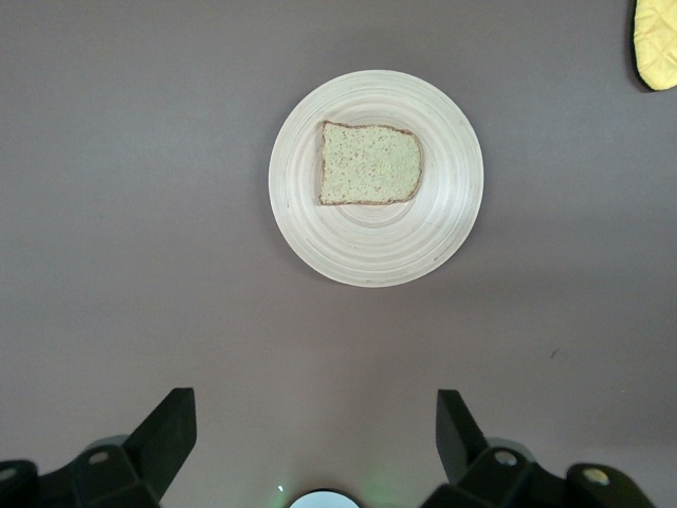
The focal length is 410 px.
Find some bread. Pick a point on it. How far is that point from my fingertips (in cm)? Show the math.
Where the fingertips would meet: pixel (316, 413), depth ≈ 16.4 cm
Bread: pixel (372, 163), depth ≈ 58.2 cm
Forward = object depth − fingertip depth = 58.2 − 16.4 = 41.8 cm
Right of the fingertips ≈ 5.4 cm
Down from the fingertips ≈ -19.7 cm
Straight-line distance = √(forward² + right² + down²) = √(41.8² + 5.4² + (-19.7)²) = 46.5 cm
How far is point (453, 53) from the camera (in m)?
0.58
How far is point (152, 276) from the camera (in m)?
0.65
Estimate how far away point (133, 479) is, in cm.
9.1
